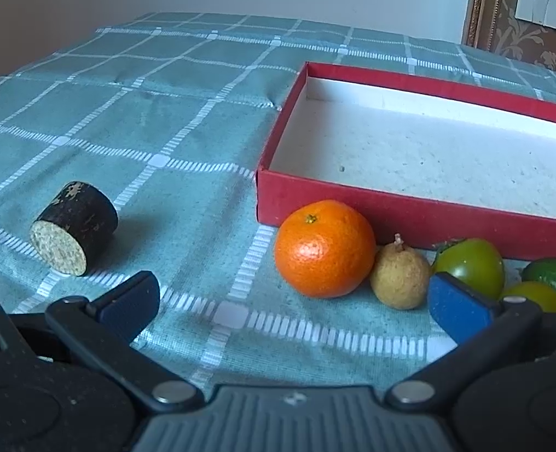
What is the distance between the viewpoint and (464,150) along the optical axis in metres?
0.281

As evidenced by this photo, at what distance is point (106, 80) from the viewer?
36.0 cm

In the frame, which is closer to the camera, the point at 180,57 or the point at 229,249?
the point at 229,249

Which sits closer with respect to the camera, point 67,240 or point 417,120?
point 67,240

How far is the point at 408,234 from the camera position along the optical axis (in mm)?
190

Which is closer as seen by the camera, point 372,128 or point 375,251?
point 375,251

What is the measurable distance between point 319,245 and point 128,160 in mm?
159

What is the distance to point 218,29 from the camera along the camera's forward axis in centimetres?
53.6

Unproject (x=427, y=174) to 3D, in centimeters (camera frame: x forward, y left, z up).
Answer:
(25.2, -9.8, 3.2)

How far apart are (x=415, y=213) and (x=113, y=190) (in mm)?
169

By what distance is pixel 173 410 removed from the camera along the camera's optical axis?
2.38 inches

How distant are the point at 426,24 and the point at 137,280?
34.29 inches

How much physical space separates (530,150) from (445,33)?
0.621m

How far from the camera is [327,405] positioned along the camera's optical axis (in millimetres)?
60

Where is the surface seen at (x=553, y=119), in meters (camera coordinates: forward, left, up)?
(0.309, -0.258, 0.092)

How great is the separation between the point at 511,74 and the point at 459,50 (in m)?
0.097

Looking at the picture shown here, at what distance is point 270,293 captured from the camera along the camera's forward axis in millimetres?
177

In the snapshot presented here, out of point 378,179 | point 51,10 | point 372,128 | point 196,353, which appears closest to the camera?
point 196,353

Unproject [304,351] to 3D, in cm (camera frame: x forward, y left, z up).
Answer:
(15.3, -1.0, -4.9)

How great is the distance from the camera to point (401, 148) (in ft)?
0.906

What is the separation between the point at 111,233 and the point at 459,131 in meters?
0.270

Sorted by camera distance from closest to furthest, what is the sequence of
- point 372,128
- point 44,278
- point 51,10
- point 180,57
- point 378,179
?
1. point 44,278
2. point 378,179
3. point 372,128
4. point 180,57
5. point 51,10

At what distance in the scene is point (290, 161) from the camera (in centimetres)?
25.6
